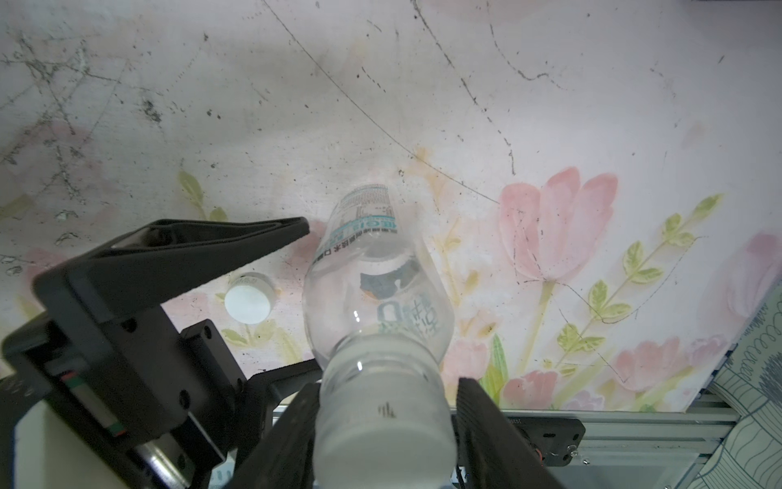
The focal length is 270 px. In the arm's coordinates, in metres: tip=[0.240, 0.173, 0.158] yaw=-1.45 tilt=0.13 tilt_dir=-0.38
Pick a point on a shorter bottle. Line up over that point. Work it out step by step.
Shorter bottle: at (370, 408)
Going straight down, the gripper lands at: (388, 395)
Offset right in the image: about -0.005 m
Offset up in the image: about 0.016 m (as if seen from straight overhead; perspective puts the point's pixel below the landing spot)
Image right, in the arm's axes = (cos(yaw), sin(yaw)) = (cos(-1.45), sin(-1.45)) = (0.121, -0.993)
Image up, in the arm's axes = (-sin(yaw), cos(yaw)) = (0.993, 0.121)
Move = offset right * image right + offset up * image up = -0.005 * (0.121, -0.993) + 0.016 * (0.993, 0.121) = (0.015, 0.007) m
New position = tip + move = (0.240, 0.173) + (0.015, 0.007) = (0.255, 0.180) m
Distance to move = sqrt(0.015^2 + 0.007^2) = 0.017 m
Lined up already (within 0.02 m)? 0.017 < 0.02, so yes
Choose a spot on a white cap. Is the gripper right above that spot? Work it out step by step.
White cap: at (251, 292)
Going straight down, the gripper lands at: (388, 395)
Offset right in the image: about -0.110 m
Offset up in the image: about -0.042 m (as if seen from straight overhead; perspective puts the point's pixel above the landing spot)
Image right, in the arm's axes = (cos(yaw), sin(yaw)) = (cos(-1.45), sin(-1.45)) = (0.121, -0.993)
Image up, in the arm's axes = (-sin(yaw), cos(yaw)) = (0.993, 0.121)
Move = offset right * image right + offset up * image up = -0.110 * (0.121, -0.993) + (-0.042) * (0.993, 0.121) = (-0.055, 0.104) m
New position = tip + move = (0.240, 0.173) + (-0.055, 0.104) = (0.185, 0.277) m
Distance to move = sqrt((-0.055)^2 + 0.104^2) = 0.118 m
Lined up (within 0.02 m)? 0.118 >= 0.02, so no
